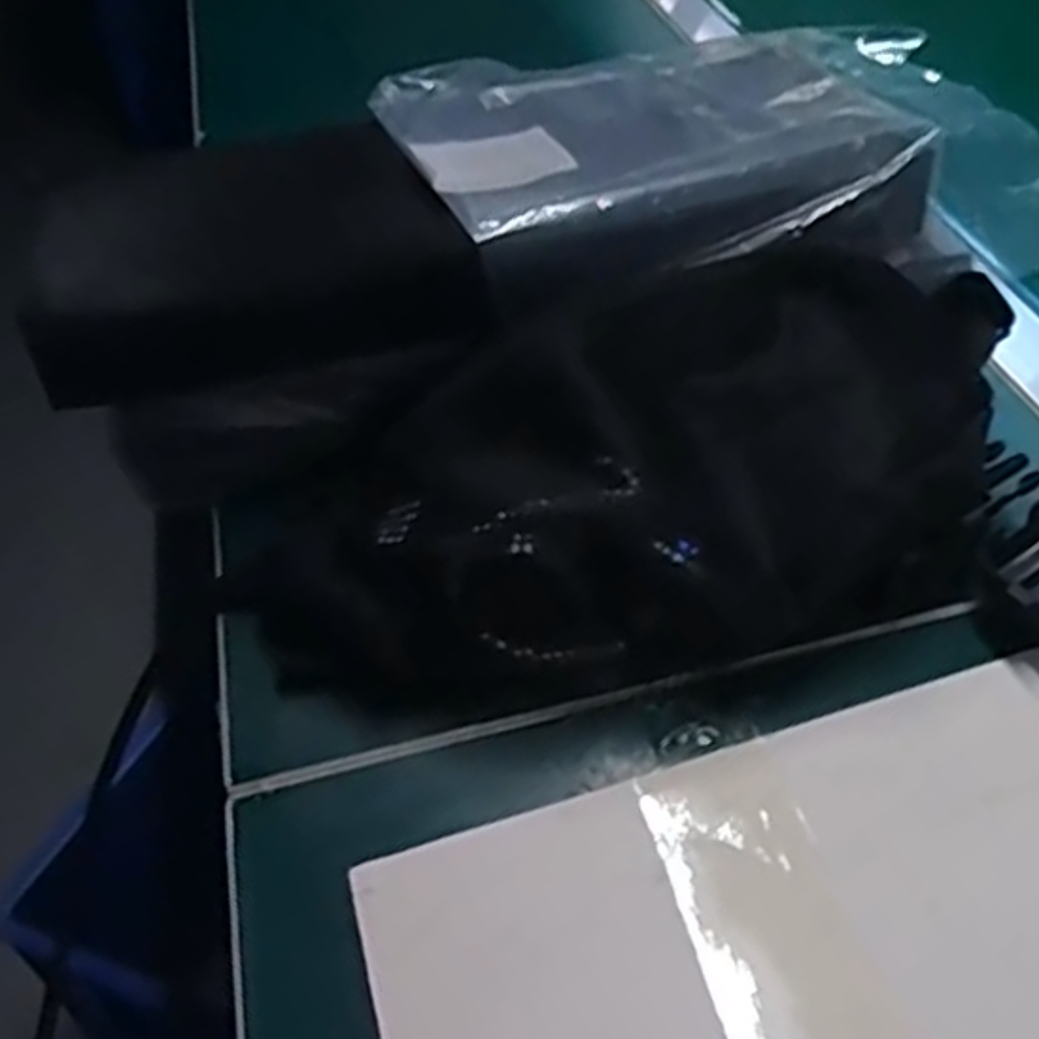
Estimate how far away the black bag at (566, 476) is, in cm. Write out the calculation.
Edge pixels: (219, 595), (986, 362)
Actual span ~ 29.0 cm
Apparent span = sqrt((986 - 219)**2 + (595 - 362)**2) = 802 px
Focal length ~ 1150 px
Distance from the camera = focal length * actual span / apparent span = 1150 * 29.0 / 802 = 41.6 cm
